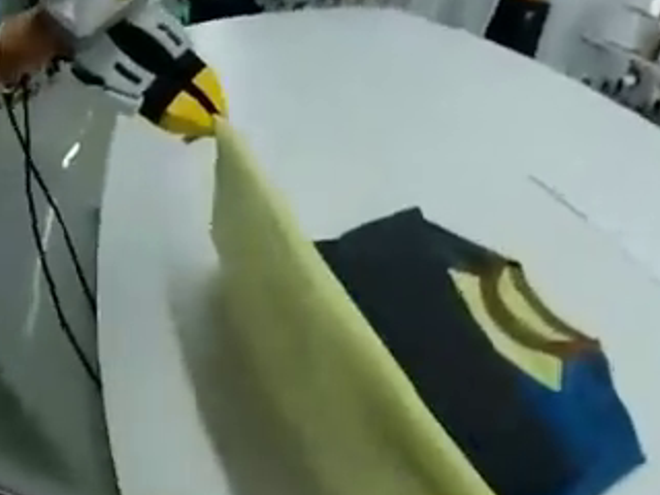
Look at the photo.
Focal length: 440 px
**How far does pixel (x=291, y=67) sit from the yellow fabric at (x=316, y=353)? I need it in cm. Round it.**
Approximately 90 centimetres.

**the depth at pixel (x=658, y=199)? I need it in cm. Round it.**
Roughly 56 centimetres.

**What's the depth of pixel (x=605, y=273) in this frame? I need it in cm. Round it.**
Somewhere near 41 centimetres.

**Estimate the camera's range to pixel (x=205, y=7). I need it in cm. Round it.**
Somewhere near 466 centimetres.

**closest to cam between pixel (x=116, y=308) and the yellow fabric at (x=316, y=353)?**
Going with the yellow fabric at (x=316, y=353).

